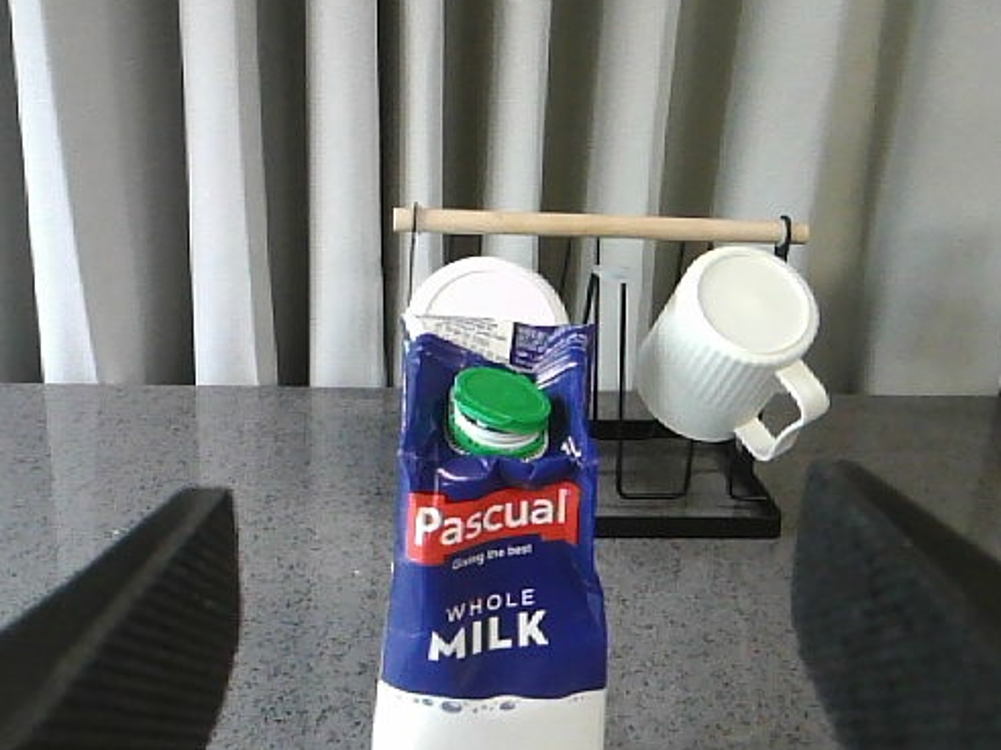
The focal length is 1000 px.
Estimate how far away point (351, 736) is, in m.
0.43
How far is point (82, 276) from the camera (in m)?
0.71
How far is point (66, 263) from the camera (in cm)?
70.7
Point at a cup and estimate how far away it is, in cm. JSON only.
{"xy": [730, 337], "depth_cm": 52.7}
